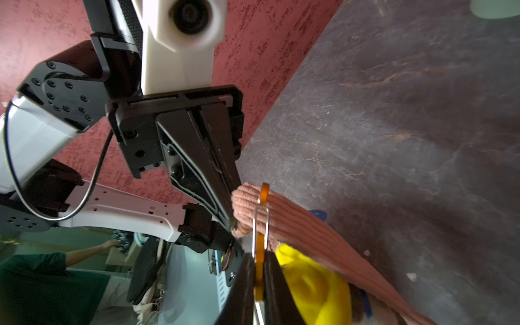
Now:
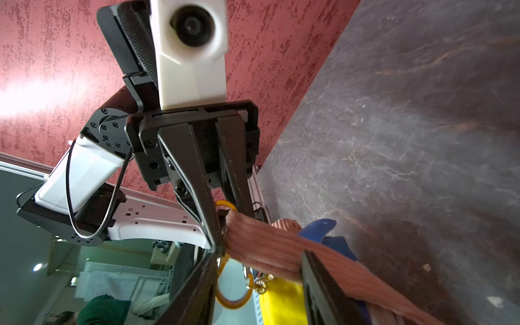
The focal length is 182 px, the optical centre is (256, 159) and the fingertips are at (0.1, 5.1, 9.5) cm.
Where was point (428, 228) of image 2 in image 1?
[370, 220]
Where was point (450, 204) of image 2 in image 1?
[387, 200]
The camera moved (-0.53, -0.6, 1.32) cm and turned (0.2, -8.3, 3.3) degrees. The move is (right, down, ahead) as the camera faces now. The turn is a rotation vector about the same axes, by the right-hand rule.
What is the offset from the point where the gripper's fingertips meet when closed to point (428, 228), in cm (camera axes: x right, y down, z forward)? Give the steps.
In image 1: (370, 220)
Lens distortion: small, but non-square pixels can throw off triangulation
Estimated depth ≈ 21.4 cm
Right of the camera ≈ 20.3 cm
Down from the camera ≈ 7.6 cm
Offset = (right, down, depth) - fingertips = (20.3, 7.6, 21.4) - (0.1, 5.1, 9.5) = (20.2, 2.5, 11.9) cm
Would closing now pinch that exact spot? no
